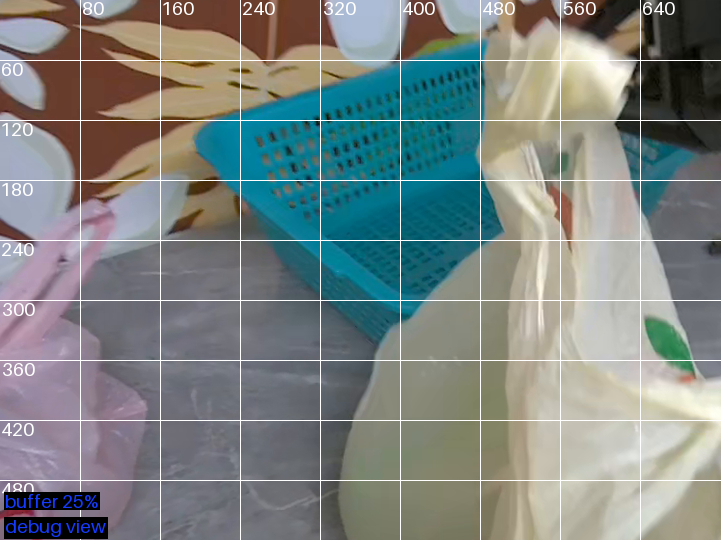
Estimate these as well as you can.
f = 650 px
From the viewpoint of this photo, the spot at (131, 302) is fifty-eight centimetres away.
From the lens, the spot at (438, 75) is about sixty-six centimetres away.
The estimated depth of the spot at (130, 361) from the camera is fifty-three centimetres.
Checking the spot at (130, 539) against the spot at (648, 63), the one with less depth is the spot at (648, 63).
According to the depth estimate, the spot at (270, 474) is forty-four centimetres from the camera.
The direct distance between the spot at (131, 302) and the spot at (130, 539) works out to twenty-one centimetres.
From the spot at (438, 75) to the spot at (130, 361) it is thirty-six centimetres.
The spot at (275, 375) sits fifty-one centimetres from the camera.
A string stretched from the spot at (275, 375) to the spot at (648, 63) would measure thirty-three centimetres.
